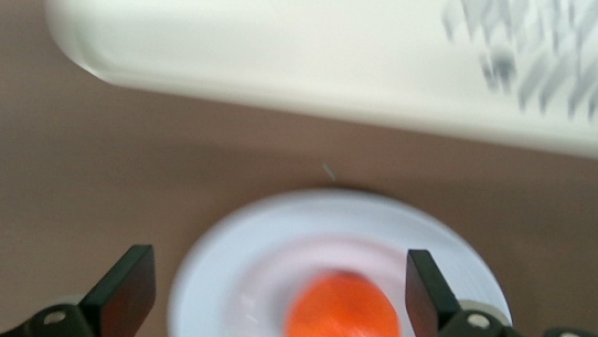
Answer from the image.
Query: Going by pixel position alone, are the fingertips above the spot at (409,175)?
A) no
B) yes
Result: A
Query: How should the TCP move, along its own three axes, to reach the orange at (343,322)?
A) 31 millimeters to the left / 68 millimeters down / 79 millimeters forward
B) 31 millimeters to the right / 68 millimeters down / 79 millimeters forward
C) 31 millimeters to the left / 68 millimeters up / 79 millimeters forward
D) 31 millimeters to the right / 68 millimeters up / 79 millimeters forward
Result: B
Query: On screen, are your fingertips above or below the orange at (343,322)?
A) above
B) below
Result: A
